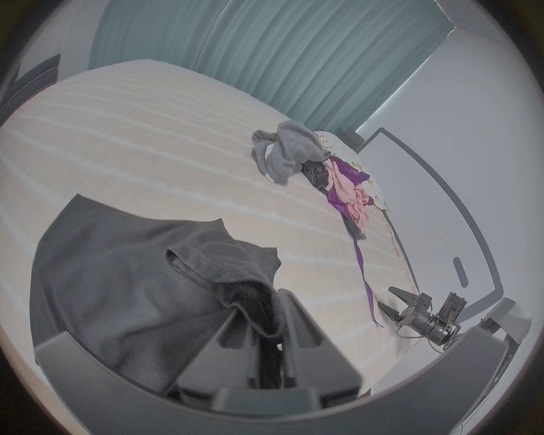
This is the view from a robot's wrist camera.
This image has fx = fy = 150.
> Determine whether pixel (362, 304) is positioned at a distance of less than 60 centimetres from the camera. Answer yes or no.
yes
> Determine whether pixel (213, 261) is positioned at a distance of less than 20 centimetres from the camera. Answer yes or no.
yes
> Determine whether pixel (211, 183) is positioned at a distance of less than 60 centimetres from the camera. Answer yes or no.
yes
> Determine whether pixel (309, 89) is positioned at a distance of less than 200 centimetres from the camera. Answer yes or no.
yes
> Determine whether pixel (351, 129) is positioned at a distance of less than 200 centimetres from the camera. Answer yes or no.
yes
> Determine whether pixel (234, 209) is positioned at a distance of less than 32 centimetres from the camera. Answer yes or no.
yes
